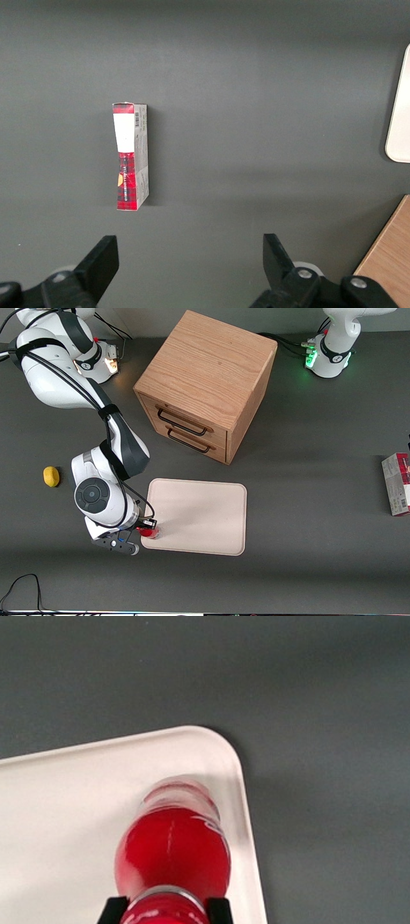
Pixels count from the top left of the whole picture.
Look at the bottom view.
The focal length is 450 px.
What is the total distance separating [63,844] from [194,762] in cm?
10.7

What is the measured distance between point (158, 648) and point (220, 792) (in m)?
0.104

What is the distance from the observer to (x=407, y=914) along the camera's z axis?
318 mm

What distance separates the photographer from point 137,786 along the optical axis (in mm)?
302

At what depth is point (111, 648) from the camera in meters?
0.294

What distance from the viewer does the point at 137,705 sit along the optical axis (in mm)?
298

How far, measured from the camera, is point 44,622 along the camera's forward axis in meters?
0.291

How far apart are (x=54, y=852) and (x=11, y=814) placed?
0.130 ft

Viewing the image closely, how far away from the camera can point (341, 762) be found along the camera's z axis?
0.305 m

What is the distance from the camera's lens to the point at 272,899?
31.5cm

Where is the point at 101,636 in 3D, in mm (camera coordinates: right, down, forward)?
(-69, -88, 293)

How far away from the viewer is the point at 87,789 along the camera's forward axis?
0.302 metres

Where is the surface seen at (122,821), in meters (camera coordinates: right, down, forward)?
(-0.057, 0.035, 0.305)

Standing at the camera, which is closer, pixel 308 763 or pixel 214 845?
pixel 214 845

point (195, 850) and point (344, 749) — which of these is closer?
point (195, 850)

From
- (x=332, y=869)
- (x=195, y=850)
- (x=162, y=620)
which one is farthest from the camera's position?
(x=332, y=869)

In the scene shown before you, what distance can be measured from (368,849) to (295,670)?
133 mm
